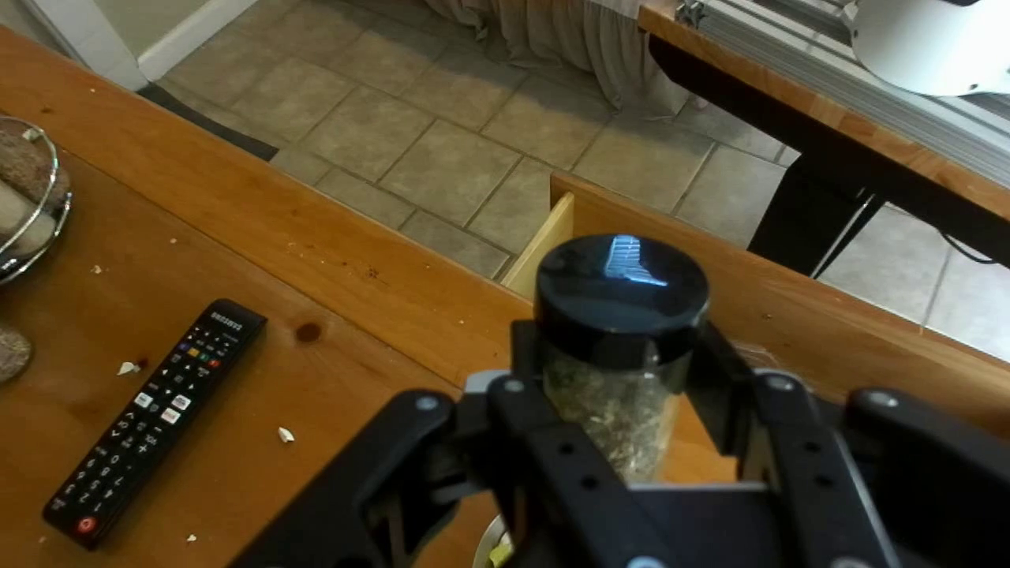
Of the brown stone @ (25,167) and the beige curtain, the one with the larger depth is the beige curtain.
